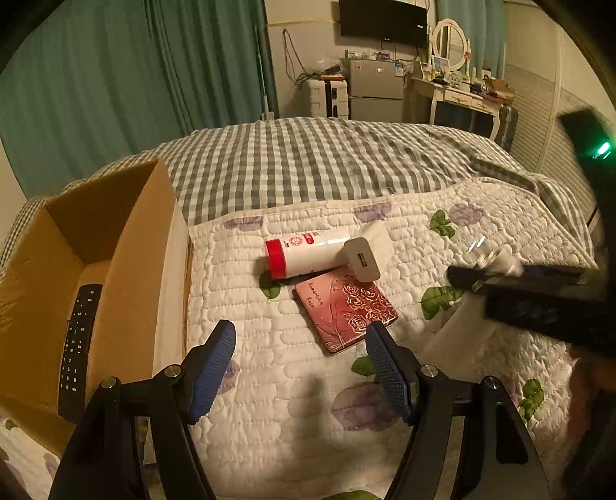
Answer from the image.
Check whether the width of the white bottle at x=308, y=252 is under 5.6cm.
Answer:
Yes
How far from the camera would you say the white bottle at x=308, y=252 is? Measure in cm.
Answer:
Around 19.9cm
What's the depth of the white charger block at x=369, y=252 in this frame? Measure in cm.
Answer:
Around 18.6cm
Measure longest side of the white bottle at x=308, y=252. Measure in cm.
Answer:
Around 6.8cm
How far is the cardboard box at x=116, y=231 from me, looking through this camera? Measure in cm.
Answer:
Around 20.4cm
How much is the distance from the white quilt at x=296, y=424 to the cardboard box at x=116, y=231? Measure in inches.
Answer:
Around 10.1in
